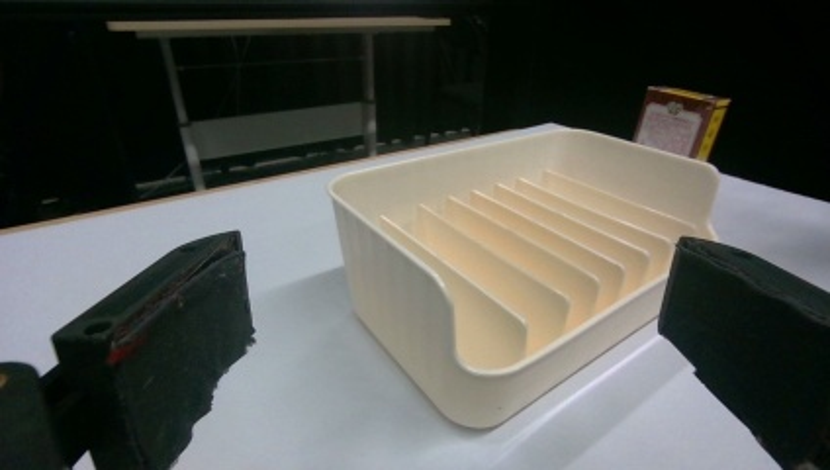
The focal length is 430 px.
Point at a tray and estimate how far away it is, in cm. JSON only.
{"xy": [511, 232], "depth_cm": 26.0}
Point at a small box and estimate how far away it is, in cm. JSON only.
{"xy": [682, 116], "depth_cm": 35.3}
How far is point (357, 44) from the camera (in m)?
1.82
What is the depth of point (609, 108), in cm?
91.0
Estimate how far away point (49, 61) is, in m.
1.36
